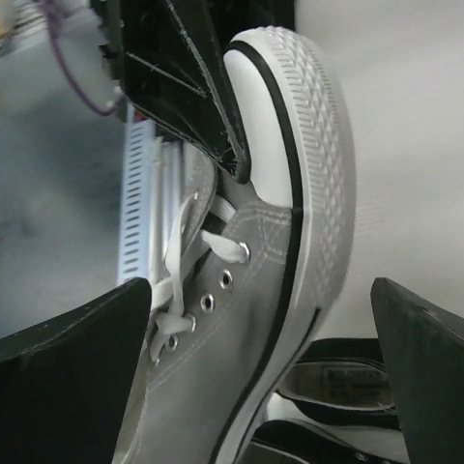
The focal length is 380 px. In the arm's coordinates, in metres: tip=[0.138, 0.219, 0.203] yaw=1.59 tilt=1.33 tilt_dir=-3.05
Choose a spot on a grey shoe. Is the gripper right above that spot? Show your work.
Grey shoe: pixel (248, 279)
Where the gripper would land: (262, 288)
Offset right in the image ≈ -0.006 m
Offset up in the image ≈ 0.004 m
Image right, in the arm's axes = (cos(yaw), sin(yaw)) = (cos(1.59), sin(1.59)) = (-0.019, 1.000)
Image up, in the arm's axes = (-sin(yaw), cos(yaw)) = (-1.000, -0.019)
Move = offset right × image right + offset up × image up = -0.006 × (-0.019, 1.000) + 0.004 × (-1.000, -0.019) = (-0.004, -0.006) m
Target = tip + move = (0.138, 0.219) + (-0.004, -0.006) = (0.134, 0.213) m
Length of the move = √((-0.004)² + (-0.006)²) = 0.007 m
Lined up (within 0.02 m)? 0.007 < 0.02, so yes
